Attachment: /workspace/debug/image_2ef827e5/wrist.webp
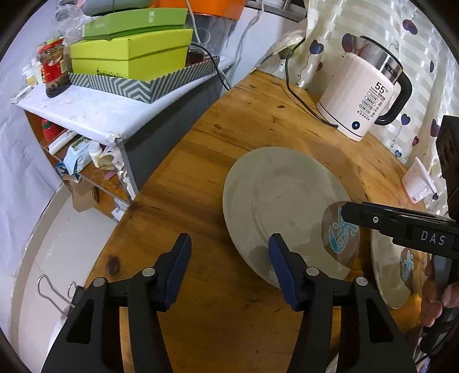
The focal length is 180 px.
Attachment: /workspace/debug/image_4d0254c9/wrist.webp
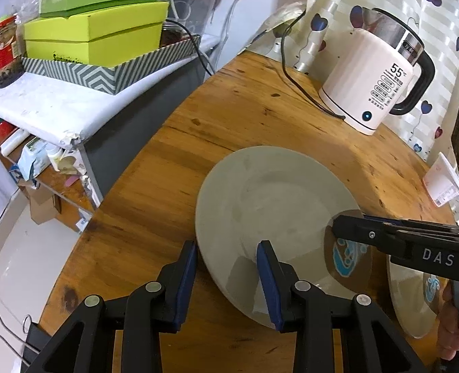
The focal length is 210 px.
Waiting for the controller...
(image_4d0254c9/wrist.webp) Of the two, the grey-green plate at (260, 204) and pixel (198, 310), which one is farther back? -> the grey-green plate at (260, 204)
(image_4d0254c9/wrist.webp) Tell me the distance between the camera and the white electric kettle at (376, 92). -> around 0.263 m
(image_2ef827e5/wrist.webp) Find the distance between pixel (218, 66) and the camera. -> around 0.367 m
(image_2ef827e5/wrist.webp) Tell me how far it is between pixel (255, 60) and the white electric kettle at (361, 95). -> around 0.341 m
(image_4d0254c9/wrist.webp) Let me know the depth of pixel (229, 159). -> around 0.154 m
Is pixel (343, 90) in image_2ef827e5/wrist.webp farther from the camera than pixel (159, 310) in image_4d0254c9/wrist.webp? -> yes
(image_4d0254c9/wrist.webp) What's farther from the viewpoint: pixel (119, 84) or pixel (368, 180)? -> pixel (368, 180)
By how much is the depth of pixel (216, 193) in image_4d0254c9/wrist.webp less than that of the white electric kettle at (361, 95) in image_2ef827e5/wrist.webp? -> 0.100 m
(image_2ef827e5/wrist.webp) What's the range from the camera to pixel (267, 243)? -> around 0.126 m
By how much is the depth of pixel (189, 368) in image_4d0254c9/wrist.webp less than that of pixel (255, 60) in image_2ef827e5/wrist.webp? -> 0.345 m
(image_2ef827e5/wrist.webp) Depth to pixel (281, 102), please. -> around 0.303 m
